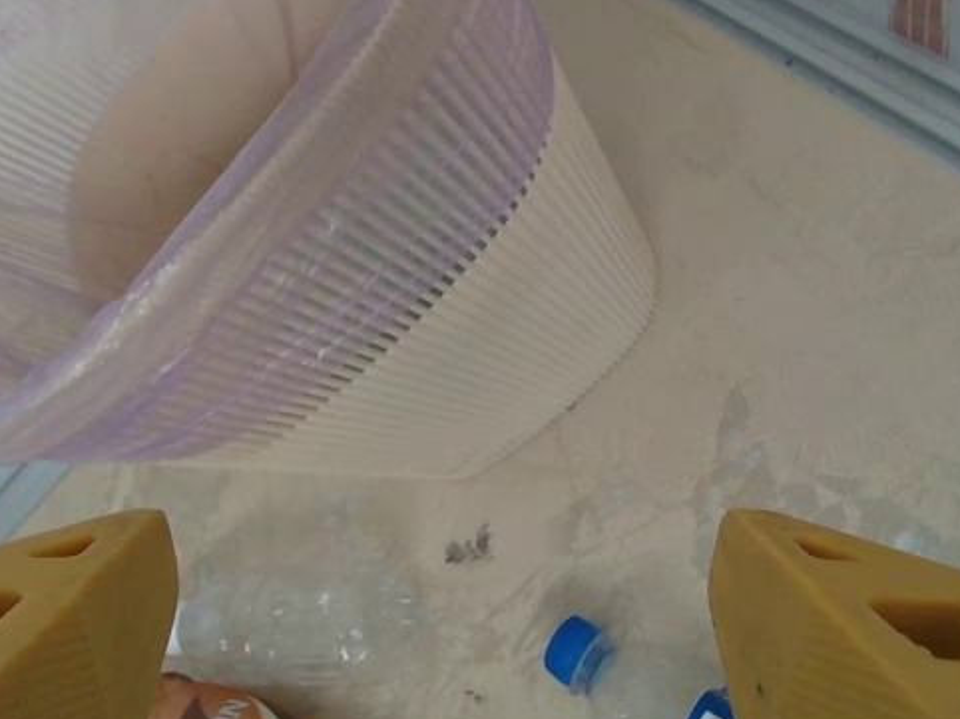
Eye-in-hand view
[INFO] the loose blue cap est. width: 2.6 cm.
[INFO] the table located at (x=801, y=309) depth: 39.8 cm.
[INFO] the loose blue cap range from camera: 36.3 cm.
